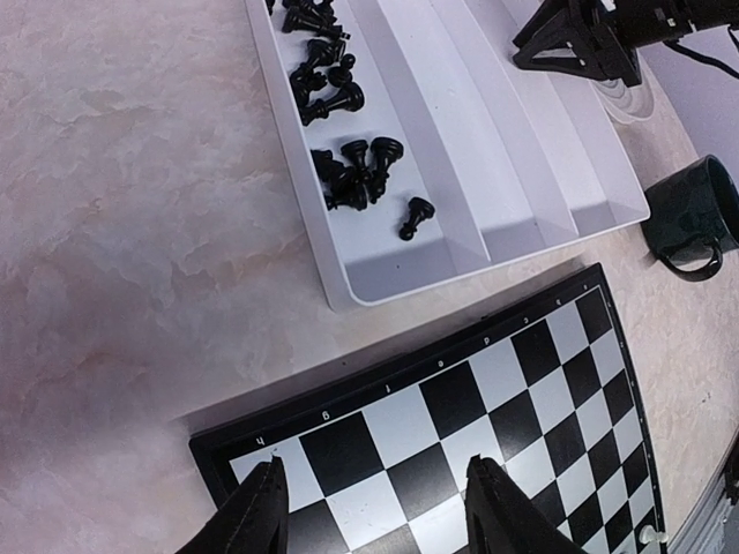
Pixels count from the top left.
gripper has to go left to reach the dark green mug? Nope.
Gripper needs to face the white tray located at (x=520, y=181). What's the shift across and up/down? 106mm to the right / 30mm up.
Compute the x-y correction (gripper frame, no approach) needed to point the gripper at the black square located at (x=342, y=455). 14mm to the left / 62mm down.
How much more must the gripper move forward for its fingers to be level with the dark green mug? Approximately 198mm.
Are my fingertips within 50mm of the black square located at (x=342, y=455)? Nope.
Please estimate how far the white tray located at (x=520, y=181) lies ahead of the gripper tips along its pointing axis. Approximately 209mm.
